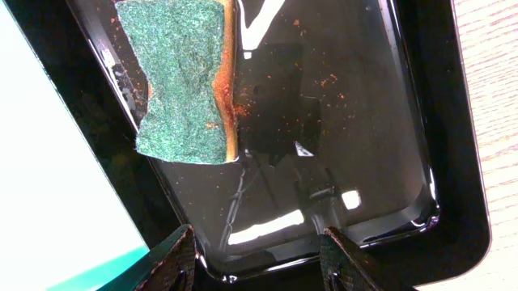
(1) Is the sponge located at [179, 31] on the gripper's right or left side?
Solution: Left.
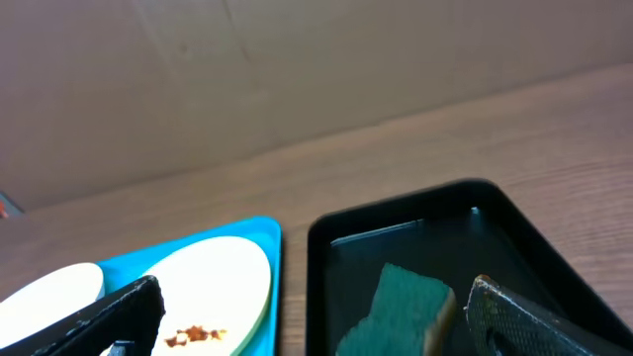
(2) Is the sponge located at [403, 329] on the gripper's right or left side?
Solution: Right.
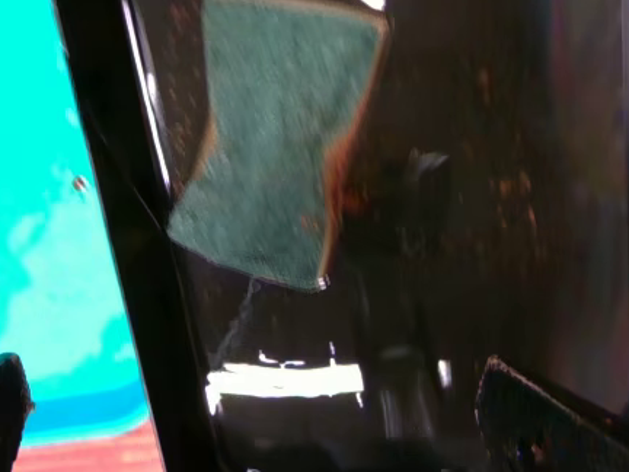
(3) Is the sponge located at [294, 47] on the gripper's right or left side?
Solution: Right.
